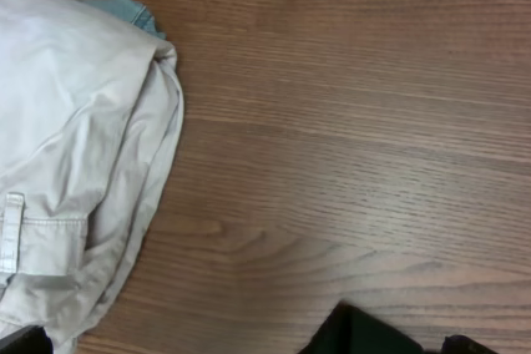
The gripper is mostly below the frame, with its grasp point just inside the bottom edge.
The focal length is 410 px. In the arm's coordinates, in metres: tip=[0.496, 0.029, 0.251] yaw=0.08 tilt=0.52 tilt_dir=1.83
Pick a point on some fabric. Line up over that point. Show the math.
Fabric: pixel (15, 97)
Spot straight below the gripper: (275, 261)
Offset right in the picture ≈ -0.184 m
Offset up in the picture ≈ 0.120 m
Picture right, in the arm's axes = (cos(yaw), sin(yaw)) = (cos(0.08), sin(0.08)) = (0.997, 0.080)
Picture up, in the arm's axes = (-sin(yaw), cos(yaw)) = (-0.080, 0.997)
Move = offset right × picture right + offset up × picture up = -0.184 × (0.997, 0.080) + 0.120 × (-0.080, 0.997) = (-0.193, 0.105) m
Target = tip + move = (0.496, 0.029) + (-0.193, 0.105) = (0.303, 0.134) m
Distance to move = √((-0.193)² + 0.105²) = 0.220 m
Already lined up (within 0.02 m)? 0.220 ≥ 0.02, so no
